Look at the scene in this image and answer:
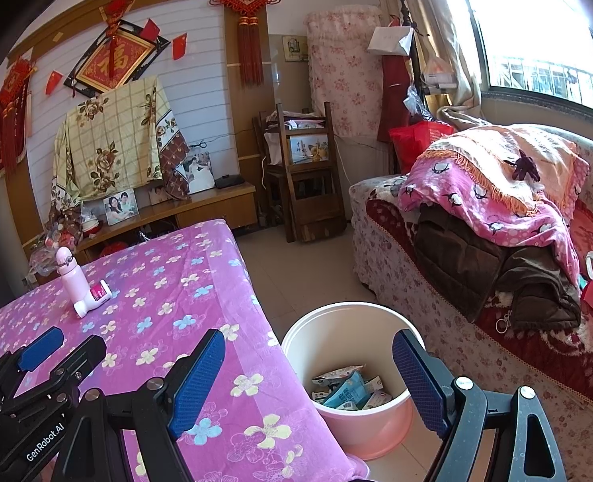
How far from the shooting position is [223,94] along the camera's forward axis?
1564mm

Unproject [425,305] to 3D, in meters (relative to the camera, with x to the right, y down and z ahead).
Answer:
(0.408, 0.197, 0.679)

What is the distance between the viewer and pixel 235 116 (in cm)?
166.5

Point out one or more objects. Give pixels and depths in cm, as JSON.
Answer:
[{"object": "bin", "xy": [342, 328], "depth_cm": 52.2}]

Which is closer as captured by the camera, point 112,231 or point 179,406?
point 179,406

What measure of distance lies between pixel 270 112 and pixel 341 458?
76.51 inches

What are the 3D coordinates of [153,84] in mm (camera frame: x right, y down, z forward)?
(-965, -1090, 1210)

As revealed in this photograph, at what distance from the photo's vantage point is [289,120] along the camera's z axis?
1.421 m

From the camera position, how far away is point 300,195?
63.33 inches

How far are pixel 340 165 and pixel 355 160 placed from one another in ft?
0.405

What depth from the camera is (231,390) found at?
0.257m

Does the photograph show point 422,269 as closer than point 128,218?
Yes

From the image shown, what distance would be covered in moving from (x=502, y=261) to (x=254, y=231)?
5.598 ft

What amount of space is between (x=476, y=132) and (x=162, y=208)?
1753 mm

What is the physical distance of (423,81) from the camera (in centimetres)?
110.8

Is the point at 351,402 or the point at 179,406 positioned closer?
the point at 179,406

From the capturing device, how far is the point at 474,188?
52.9 cm

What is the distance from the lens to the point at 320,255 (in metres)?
1.469
